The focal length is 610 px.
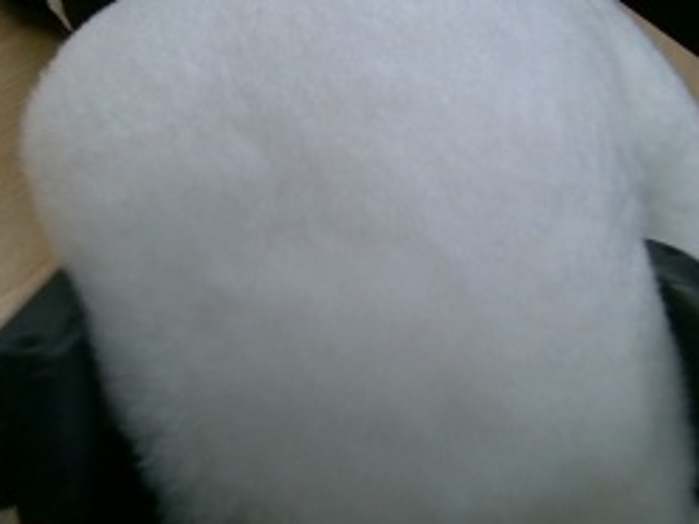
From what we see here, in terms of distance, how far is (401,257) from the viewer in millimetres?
68

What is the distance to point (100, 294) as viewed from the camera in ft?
0.25

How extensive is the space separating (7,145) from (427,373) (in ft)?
0.45

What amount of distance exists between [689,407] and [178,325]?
2.35 inches

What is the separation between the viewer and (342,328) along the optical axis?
68 millimetres

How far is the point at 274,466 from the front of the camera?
70 millimetres

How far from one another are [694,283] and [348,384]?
4.4 cm

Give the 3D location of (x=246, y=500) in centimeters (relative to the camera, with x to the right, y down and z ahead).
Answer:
(-1.2, 2.8, 7.2)

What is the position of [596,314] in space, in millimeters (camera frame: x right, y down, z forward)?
(27, 6, 68)

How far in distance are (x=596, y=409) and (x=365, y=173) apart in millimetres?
36

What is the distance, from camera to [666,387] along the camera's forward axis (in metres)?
0.07

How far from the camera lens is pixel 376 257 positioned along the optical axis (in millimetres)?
69

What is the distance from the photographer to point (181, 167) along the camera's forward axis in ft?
0.24

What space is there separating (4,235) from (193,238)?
9.0cm

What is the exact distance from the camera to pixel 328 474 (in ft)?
0.23

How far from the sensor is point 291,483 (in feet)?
0.23

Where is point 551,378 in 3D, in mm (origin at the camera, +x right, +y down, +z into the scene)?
(21, 12, 66)
